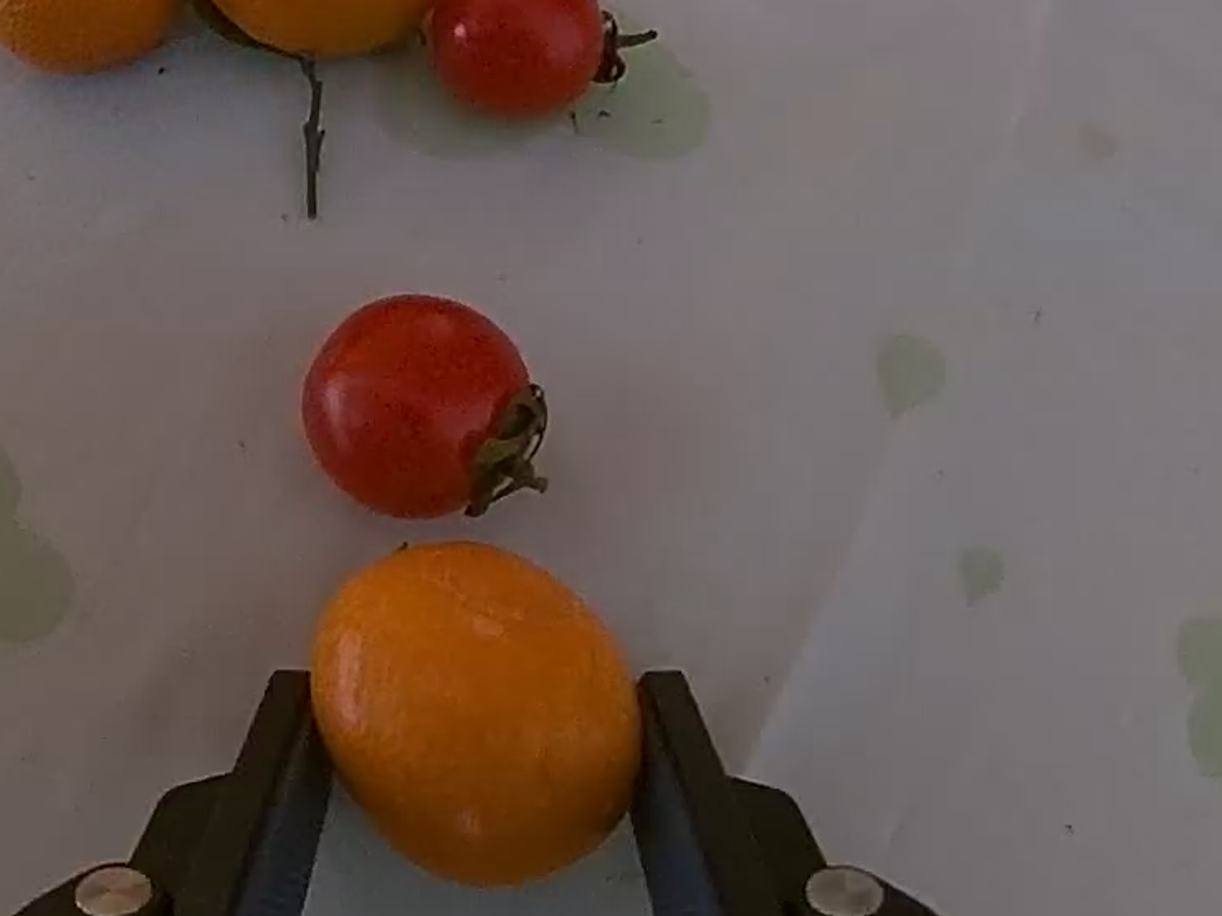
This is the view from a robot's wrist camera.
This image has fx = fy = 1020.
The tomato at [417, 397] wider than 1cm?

yes

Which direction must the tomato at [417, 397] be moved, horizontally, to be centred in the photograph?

right

